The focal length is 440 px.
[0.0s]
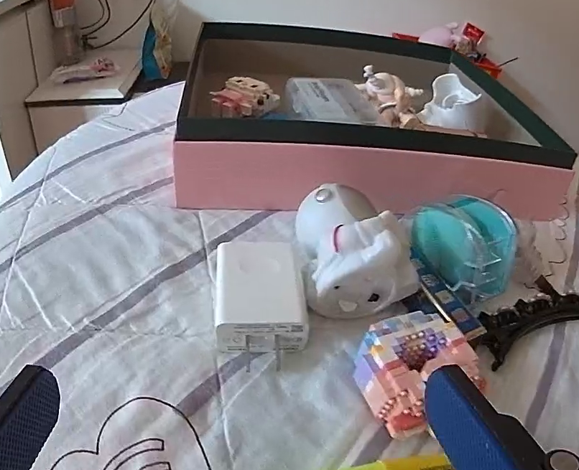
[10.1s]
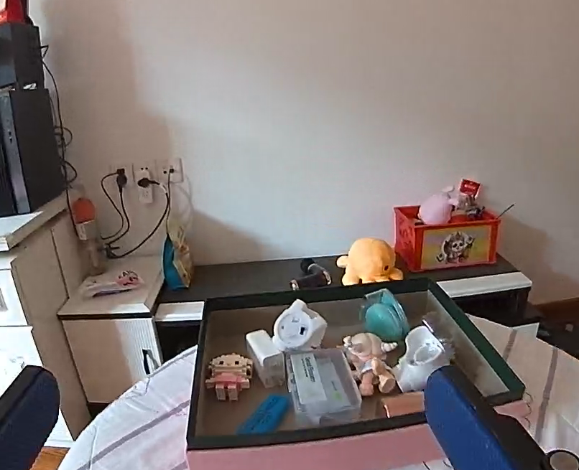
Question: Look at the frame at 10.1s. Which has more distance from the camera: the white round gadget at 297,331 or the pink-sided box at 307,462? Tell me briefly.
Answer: The white round gadget, by depth.

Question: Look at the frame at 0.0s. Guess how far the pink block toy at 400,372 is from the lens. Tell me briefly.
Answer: About 16.2 centimeters.

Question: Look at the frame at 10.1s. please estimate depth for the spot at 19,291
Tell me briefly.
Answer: Roughly 97.4 centimeters from the viewpoint.

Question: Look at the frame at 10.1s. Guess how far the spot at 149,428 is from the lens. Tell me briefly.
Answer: Around 36.9 centimeters.

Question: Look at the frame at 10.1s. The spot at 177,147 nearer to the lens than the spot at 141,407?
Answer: no

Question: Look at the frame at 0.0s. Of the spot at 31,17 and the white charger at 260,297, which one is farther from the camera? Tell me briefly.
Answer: It's the spot at 31,17.

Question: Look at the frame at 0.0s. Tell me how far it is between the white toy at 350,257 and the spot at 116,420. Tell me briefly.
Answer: Close to 11.7 centimeters.

